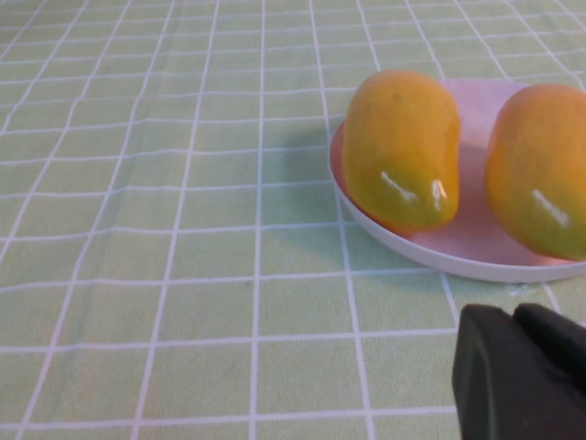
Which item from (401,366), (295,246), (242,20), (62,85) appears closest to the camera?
(401,366)

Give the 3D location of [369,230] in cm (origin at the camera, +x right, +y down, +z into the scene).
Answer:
(4.1, 0.6, 29.6)

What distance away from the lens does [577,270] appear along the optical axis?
270 millimetres

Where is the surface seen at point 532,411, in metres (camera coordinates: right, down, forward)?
(0.031, 0.025, 0.072)

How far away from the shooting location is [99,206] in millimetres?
341

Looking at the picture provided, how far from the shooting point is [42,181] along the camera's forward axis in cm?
36.3

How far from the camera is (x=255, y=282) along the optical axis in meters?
0.288

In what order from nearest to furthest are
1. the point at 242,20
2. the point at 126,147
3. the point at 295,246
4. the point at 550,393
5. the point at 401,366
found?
the point at 550,393
the point at 401,366
the point at 295,246
the point at 126,147
the point at 242,20

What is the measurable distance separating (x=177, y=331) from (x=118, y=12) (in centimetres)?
42.9

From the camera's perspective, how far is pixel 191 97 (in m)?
0.439

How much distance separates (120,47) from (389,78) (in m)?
0.295

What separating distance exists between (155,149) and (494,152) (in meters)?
0.220

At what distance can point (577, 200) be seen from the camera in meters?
0.249

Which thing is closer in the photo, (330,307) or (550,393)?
(550,393)

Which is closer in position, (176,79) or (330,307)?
(330,307)

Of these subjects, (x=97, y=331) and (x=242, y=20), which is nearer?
(x=97, y=331)

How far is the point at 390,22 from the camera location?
533 mm

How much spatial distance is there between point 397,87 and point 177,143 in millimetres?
160

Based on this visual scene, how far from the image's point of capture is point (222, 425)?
230mm

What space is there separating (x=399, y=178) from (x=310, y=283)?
0.069 metres

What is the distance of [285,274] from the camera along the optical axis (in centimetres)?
29.2

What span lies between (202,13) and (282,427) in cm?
46.0

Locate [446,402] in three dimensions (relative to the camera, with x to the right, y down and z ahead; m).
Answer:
(0.064, 0.076, 0.232)
